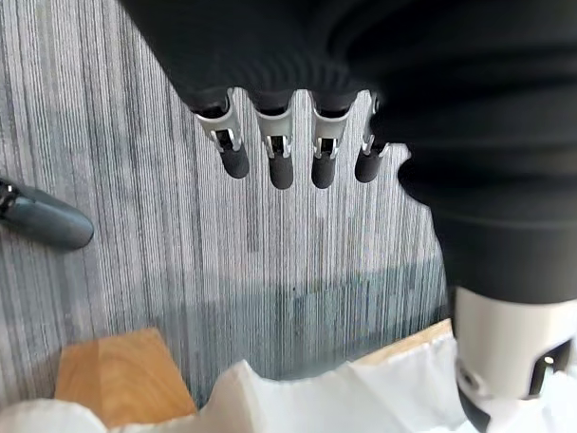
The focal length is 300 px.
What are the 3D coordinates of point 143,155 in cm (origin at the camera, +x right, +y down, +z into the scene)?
(-23.4, -9.8, 49.9)

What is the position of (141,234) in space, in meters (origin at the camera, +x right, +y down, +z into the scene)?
(-0.246, 0.030, 0.510)

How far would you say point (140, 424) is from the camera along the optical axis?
0.303 m

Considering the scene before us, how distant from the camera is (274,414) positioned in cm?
30.0

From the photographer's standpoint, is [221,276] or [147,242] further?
[221,276]

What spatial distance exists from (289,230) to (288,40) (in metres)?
0.607

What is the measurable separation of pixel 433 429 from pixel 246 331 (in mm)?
409

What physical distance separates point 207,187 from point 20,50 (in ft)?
0.981

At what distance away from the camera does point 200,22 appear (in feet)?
0.212

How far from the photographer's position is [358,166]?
0.182m

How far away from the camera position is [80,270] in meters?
0.471

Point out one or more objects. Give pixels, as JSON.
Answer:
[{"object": "wooden bed leg", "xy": [122, 375]}]

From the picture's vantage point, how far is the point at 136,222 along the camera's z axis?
50.4 centimetres

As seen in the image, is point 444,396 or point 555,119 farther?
point 444,396

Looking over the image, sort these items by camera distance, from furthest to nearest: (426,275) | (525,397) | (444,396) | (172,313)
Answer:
(426,275) → (172,313) → (444,396) → (525,397)

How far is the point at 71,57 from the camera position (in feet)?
1.460

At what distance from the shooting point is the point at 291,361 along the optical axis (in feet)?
2.376

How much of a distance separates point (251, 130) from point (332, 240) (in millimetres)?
329
